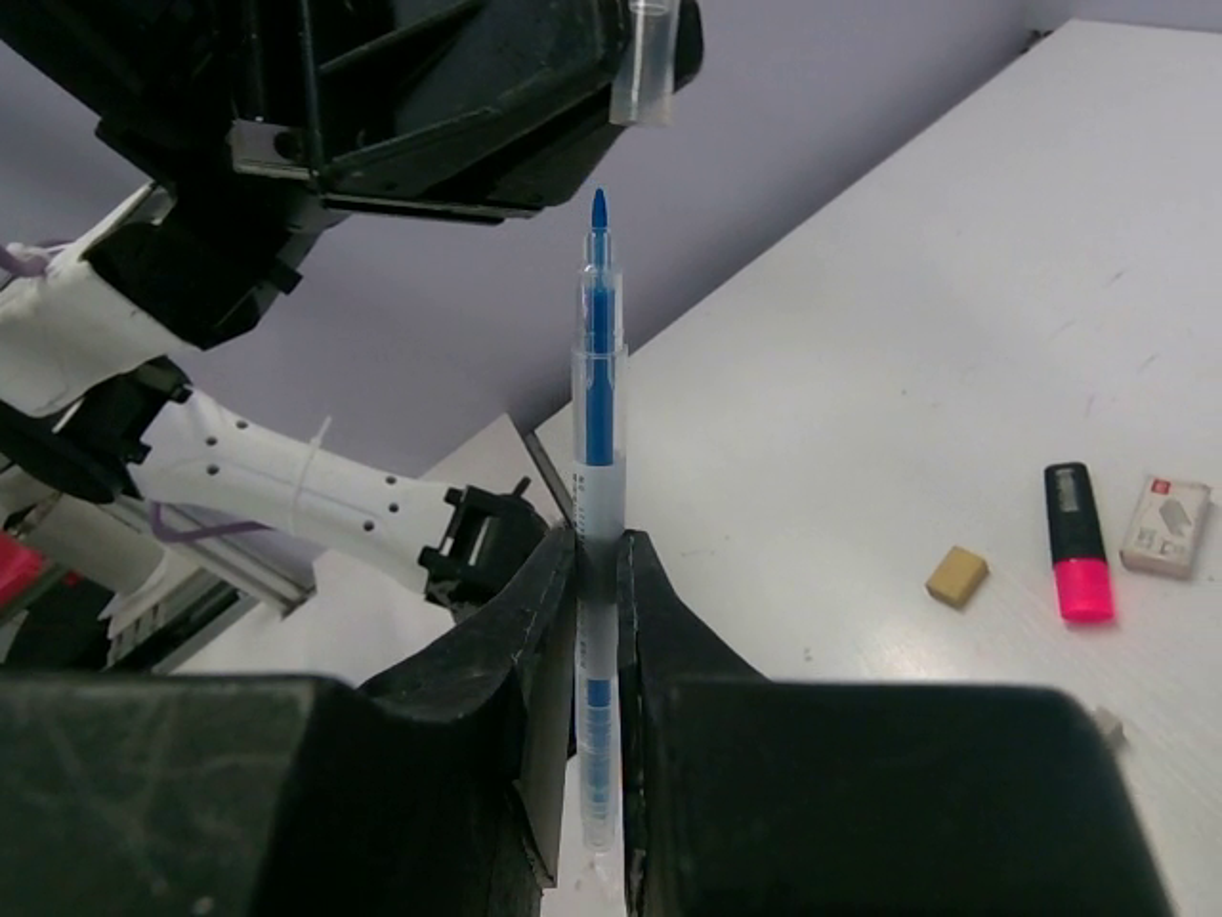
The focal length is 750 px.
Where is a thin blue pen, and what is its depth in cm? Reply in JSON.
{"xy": [596, 440], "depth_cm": 13.2}
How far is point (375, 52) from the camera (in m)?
0.153
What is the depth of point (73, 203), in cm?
57.4
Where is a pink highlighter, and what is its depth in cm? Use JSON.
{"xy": [1079, 541], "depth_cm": 42.5}
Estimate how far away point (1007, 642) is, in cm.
42.6
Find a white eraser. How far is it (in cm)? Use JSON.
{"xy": [1165, 526], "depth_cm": 40.8}
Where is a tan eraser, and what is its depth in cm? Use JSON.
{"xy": [955, 575], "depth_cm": 45.3}
